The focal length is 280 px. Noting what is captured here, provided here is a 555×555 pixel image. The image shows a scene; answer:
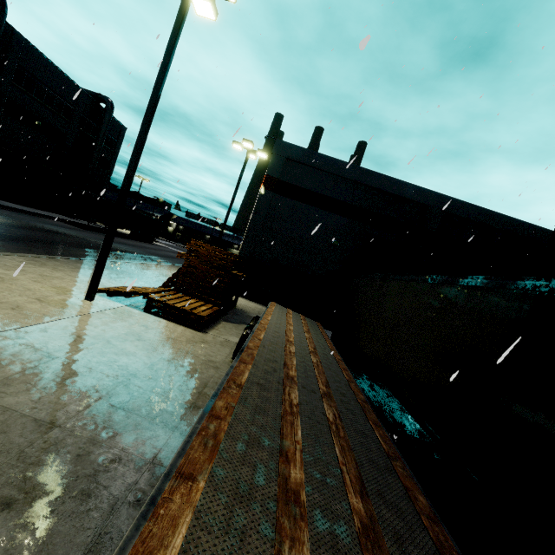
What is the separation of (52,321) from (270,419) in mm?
6051

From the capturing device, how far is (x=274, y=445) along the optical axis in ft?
7.41

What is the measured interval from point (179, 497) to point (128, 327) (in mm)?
6731

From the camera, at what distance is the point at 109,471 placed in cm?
310

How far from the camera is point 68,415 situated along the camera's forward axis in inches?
145

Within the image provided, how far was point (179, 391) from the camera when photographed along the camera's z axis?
5.13m

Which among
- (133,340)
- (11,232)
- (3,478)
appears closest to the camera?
(3,478)

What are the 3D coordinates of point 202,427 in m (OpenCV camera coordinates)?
(-0.56, 1.11, 2.07)

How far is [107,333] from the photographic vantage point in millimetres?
6500

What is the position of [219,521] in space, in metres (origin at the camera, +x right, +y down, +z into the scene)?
(-0.30, 1.27, 1.45)

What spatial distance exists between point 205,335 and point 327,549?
7658 mm

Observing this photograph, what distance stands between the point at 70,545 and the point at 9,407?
6.88 feet

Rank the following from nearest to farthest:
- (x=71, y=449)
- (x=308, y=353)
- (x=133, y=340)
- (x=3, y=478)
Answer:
1. (x=3, y=478)
2. (x=71, y=449)
3. (x=308, y=353)
4. (x=133, y=340)

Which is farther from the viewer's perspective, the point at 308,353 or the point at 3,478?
the point at 308,353

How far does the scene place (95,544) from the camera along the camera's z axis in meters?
2.39

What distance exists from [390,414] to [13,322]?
31.5 feet

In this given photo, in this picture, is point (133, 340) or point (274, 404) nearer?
point (274, 404)

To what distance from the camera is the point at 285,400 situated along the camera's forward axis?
310cm

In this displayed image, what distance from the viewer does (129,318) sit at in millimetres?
7914

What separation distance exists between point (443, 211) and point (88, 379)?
68.1 feet

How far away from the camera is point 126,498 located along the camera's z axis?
9.41ft

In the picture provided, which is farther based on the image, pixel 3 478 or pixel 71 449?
pixel 71 449

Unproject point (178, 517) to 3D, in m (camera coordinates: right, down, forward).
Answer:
(-0.49, 1.18, 1.36)
